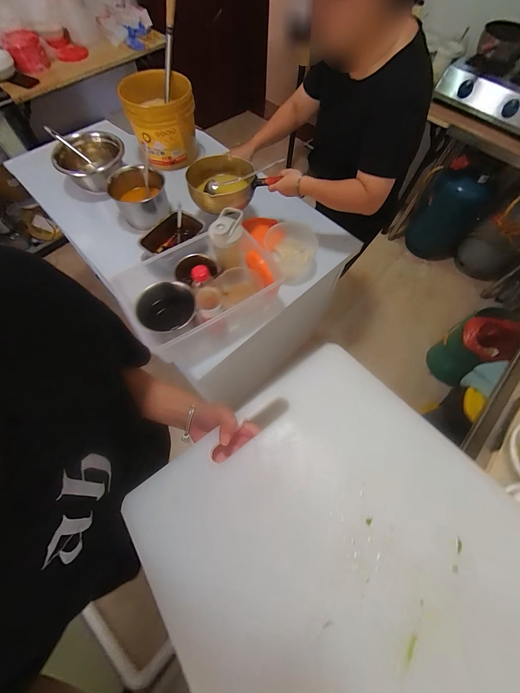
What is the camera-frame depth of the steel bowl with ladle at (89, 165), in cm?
93.1
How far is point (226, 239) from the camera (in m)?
0.691
